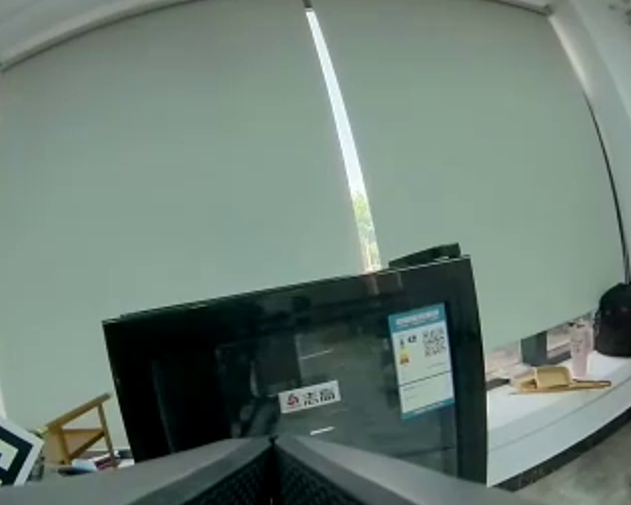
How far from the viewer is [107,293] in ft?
3.407

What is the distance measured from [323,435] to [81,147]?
58.77 inches

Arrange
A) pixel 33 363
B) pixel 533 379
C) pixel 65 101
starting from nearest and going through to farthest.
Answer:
pixel 33 363 → pixel 65 101 → pixel 533 379

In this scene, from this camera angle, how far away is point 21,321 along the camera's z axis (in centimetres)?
95.4

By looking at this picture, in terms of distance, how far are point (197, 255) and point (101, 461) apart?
3.074 feet

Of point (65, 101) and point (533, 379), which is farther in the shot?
point (533, 379)

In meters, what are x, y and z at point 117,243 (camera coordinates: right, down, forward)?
(-0.792, -0.054, 1.073)

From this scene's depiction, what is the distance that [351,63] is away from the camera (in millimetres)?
1328

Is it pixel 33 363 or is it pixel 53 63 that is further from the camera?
pixel 53 63

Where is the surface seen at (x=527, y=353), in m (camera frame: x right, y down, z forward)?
(1.177, 0.515, 1.456)

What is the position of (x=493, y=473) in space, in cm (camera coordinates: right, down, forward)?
(79.9, 91.1, 102.0)

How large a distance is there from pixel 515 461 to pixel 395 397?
4.402 feet

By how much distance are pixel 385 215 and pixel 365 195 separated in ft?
0.375

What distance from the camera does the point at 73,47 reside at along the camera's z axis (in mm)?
1165

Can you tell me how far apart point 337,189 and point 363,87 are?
51.6 centimetres

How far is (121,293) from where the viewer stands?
1048 millimetres

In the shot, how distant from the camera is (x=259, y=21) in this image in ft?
4.278

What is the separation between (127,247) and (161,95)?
2.281 ft

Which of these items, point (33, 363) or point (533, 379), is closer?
point (33, 363)

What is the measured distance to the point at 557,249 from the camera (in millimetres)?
1370

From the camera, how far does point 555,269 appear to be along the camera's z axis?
135.4cm

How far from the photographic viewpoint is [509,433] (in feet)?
3.432

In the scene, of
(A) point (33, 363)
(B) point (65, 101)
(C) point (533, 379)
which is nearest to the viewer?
(A) point (33, 363)
